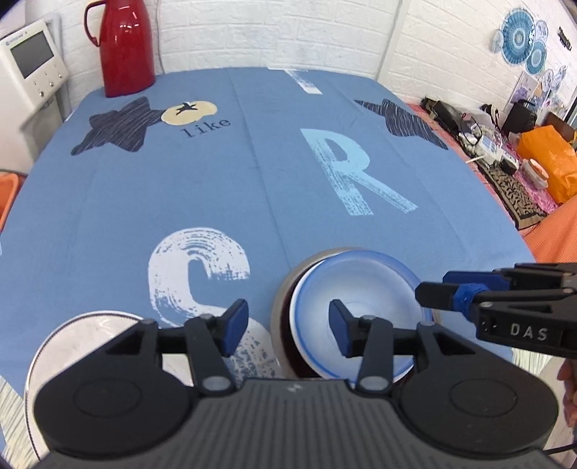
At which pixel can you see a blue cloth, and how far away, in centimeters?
(252, 188), 32.7 centimeters

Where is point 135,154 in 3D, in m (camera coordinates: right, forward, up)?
(-0.245, 0.338, 0.128)

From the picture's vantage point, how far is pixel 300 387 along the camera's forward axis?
5.9cm

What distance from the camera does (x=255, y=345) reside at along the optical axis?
0.215m

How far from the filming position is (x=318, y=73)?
0.663 metres

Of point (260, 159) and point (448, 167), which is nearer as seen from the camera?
point (260, 159)

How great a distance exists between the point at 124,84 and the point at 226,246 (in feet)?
1.716

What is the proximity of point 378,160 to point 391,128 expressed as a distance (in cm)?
15.0

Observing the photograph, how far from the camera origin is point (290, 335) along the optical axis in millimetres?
182

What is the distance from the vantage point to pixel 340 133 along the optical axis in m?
0.451

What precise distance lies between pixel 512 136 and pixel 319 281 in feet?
4.571

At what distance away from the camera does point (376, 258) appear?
0.219 meters

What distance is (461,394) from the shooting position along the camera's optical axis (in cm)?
4.9

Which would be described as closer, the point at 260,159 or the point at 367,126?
the point at 260,159

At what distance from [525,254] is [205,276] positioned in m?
0.511

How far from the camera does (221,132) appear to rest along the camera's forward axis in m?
0.395

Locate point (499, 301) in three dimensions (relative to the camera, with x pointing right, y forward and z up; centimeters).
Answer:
(11.0, 11.4, -3.4)

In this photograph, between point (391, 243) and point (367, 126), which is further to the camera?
point (367, 126)
